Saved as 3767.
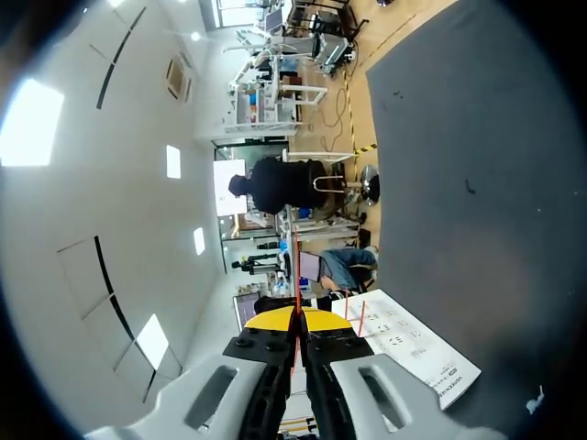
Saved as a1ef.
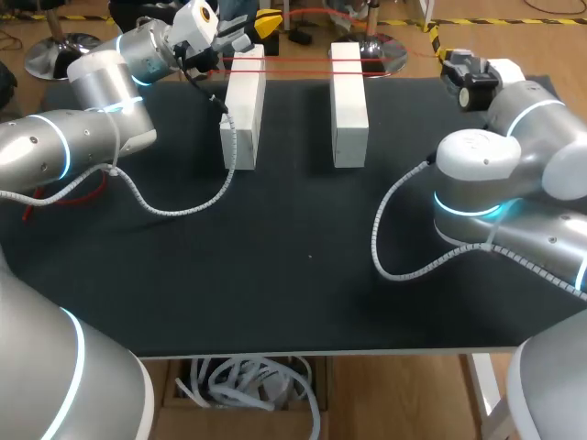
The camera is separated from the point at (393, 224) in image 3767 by 1 foot.
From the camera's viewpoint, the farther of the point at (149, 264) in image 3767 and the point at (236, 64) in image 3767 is the point at (236, 64) in image 3767.
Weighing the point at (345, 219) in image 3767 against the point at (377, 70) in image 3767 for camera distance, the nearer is the point at (377, 70) in image 3767.
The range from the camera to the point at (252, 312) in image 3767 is 8 feet.
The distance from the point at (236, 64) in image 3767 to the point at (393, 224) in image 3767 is 17 feet.
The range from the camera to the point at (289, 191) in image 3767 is 5 feet.
